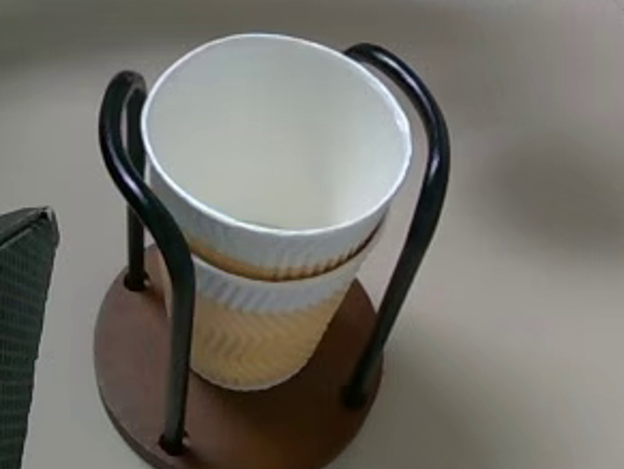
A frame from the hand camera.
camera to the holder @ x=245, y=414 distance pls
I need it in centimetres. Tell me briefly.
Measured from the camera, the holder @ x=245, y=414 is 29.2 centimetres away.
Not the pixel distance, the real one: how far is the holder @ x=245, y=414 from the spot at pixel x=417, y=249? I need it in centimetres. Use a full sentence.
The distance from the holder @ x=245, y=414 to the spot at pixel x=417, y=249 is 9.7 centimetres.
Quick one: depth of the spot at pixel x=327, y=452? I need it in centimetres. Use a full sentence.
The picture puts the spot at pixel x=327, y=452 at a depth of 28.9 centimetres.
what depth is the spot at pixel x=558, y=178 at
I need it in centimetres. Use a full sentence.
The distance from the camera to the spot at pixel x=558, y=178 is 38.8 centimetres.
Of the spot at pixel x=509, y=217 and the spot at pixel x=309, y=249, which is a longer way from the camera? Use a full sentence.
Between the spot at pixel x=509, y=217 and the spot at pixel x=309, y=249, the greater distance from the camera belongs to the spot at pixel x=509, y=217.
